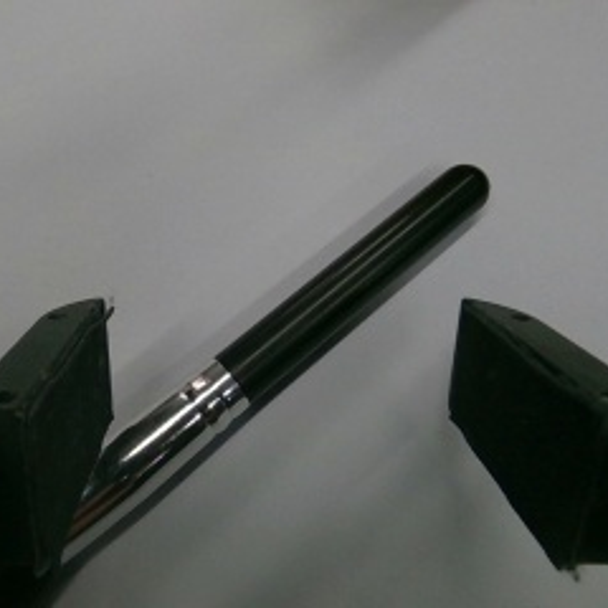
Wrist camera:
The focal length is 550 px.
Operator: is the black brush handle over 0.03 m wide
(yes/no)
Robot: No
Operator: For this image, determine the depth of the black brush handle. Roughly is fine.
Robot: 0.11 m
